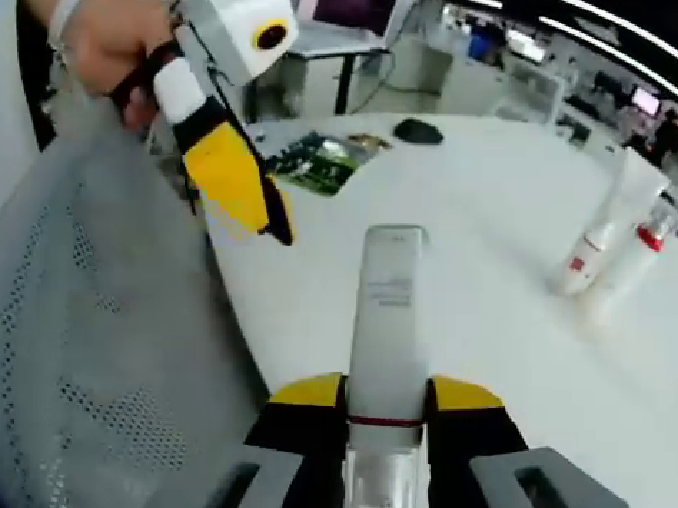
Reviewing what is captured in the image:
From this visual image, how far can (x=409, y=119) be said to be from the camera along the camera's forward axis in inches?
20.53

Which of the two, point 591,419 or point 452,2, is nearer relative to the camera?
point 591,419

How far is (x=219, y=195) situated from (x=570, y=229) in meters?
0.519

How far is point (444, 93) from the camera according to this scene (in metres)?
2.513

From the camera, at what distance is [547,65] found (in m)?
2.851

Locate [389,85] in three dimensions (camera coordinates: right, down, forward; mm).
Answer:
(552, -2024, 3197)

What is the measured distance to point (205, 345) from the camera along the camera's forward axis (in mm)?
212

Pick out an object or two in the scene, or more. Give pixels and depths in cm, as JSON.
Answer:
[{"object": "pale translucent tube", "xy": [386, 316], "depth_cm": 10.9}, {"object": "red-collared bottle", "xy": [637, 248], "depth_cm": 20.1}, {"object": "white tube", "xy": [607, 222], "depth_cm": 22.0}]

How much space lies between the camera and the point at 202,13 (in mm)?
131

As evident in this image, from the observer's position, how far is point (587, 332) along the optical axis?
0.841ft

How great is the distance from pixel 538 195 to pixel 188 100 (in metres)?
0.565

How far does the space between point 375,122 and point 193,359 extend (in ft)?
1.715

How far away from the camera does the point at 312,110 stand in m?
1.952

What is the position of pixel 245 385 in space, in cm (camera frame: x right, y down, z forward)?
(-7.1, 9.6, 20.0)

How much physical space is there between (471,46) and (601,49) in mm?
2312

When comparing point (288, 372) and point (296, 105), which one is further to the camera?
point (296, 105)

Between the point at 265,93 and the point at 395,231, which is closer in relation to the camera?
the point at 395,231

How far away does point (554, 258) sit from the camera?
34.2 centimetres
